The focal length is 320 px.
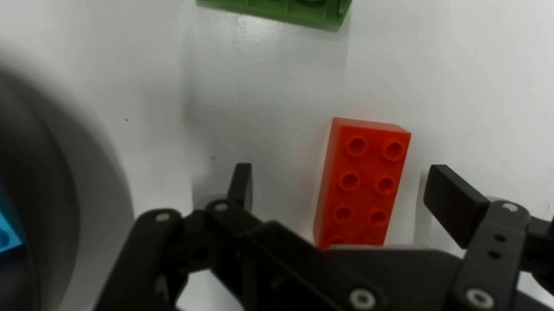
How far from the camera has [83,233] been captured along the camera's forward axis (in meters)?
0.167

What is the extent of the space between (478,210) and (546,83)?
75mm

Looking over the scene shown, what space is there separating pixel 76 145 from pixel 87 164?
10 millimetres

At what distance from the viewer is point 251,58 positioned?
0.479 ft

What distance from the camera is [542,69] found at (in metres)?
0.145

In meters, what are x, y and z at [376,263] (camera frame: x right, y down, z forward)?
(0.027, 0.030, 0.089)

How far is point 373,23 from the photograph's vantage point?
142 millimetres

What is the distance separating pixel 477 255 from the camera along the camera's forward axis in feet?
0.270

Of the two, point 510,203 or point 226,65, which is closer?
point 510,203

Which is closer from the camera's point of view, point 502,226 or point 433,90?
point 502,226

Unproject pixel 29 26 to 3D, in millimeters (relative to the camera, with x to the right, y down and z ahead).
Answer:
(-111, -58, 144)

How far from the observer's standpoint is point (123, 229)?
166 mm

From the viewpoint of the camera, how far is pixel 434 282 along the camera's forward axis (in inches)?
3.23

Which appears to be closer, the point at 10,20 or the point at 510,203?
the point at 510,203

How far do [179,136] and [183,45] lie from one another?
0.137 feet

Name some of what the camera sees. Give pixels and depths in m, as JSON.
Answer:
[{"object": "red block", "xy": [363, 182], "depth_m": 0.136}]

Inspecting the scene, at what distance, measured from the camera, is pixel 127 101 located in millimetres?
151

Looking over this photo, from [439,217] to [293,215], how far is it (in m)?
0.068
